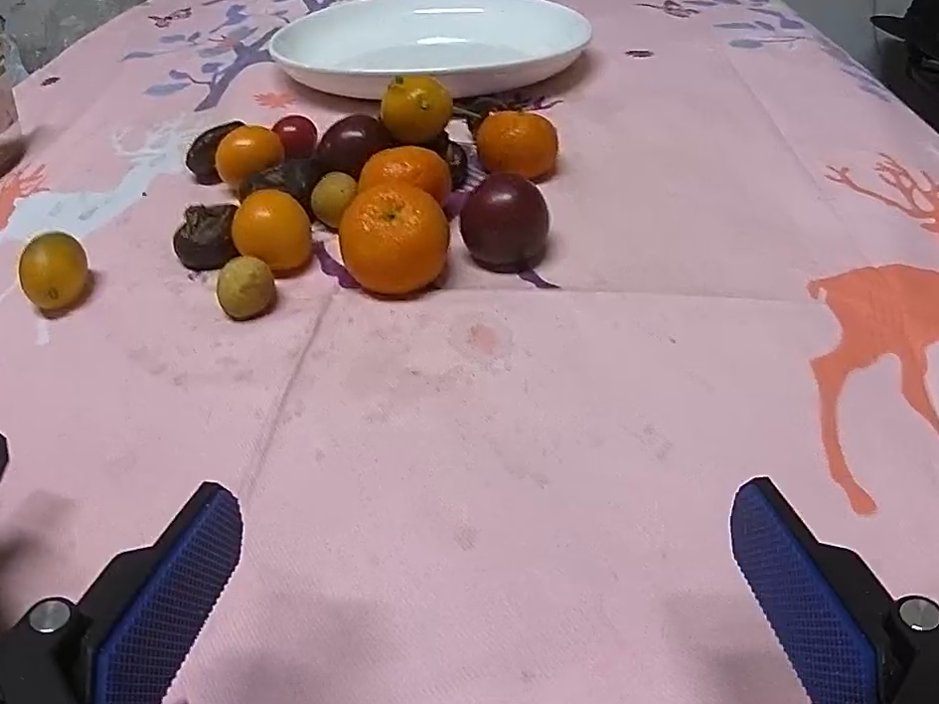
Is the orange at x=393, y=227's width under 2 cm?
No.
What's the range from the camera to the orange at x=393, y=227?
23.2 cm.
Order the pink cloth and the white dish by distance to the camera: which is closest?
The pink cloth.
